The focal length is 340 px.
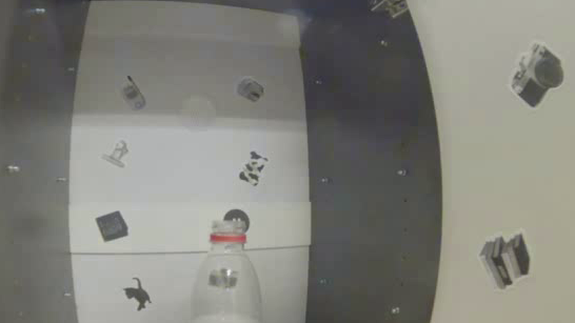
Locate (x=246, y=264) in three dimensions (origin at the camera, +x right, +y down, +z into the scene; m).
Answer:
(-0.032, 0.097, 0.266)

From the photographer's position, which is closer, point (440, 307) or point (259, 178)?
point (440, 307)

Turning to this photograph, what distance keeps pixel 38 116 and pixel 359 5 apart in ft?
1.367

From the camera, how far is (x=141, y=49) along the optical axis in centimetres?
48.1

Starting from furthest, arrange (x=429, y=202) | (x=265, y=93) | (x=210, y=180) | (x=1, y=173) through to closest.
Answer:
1. (x=265, y=93)
2. (x=210, y=180)
3. (x=429, y=202)
4. (x=1, y=173)

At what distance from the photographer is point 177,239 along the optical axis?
0.448 meters

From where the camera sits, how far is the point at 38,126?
266 mm

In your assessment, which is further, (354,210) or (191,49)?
(191,49)

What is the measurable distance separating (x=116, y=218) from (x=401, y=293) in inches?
15.15

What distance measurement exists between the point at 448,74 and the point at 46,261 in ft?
1.486

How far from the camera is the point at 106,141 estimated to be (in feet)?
1.434

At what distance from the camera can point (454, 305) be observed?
247 millimetres

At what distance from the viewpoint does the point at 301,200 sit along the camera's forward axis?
53.9cm

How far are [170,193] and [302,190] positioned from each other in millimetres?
211

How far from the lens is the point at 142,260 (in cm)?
42.2

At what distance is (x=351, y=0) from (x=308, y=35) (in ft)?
0.482

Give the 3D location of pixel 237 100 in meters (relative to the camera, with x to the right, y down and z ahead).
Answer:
(-0.078, -0.113, 0.532)

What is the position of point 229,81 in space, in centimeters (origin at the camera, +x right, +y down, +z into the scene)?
(-9.1, -15.0, 53.2)

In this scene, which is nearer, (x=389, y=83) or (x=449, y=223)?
(x=449, y=223)

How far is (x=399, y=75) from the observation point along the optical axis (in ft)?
1.140

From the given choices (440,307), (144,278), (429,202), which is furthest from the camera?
(144,278)

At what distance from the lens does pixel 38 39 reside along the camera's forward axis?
23.9 cm

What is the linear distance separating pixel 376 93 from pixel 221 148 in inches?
9.83
